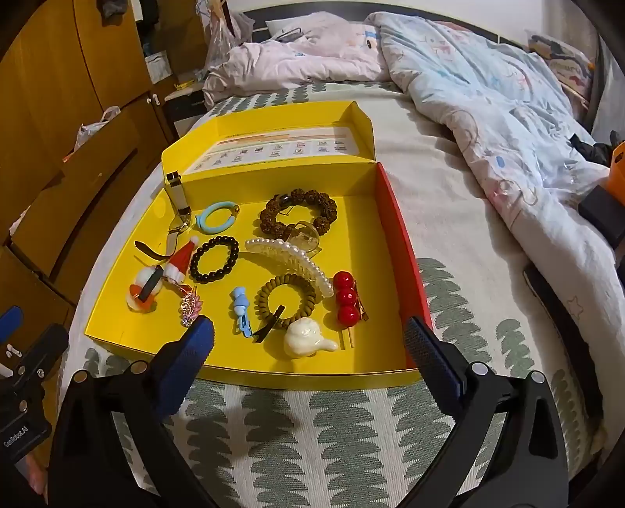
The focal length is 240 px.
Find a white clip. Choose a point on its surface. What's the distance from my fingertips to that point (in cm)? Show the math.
Where the fingertips would meet: pixel (310, 317), depth ≈ 12.9 cm
White clip: pixel (307, 337), depth ≈ 17.2 cm
Forward = object depth - fingertip depth = 17.2 - 12.9 = 4.3 cm
Right of the fingertips ≈ -0.2 cm
Down from the fingertips ≈ 2.7 cm
Distance = √(forward² + right² + down²) = √(4.3² + (-0.2)² + 2.7²) = 5.1 cm
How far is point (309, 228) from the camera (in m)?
0.266
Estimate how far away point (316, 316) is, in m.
0.214
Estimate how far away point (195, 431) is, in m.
0.164
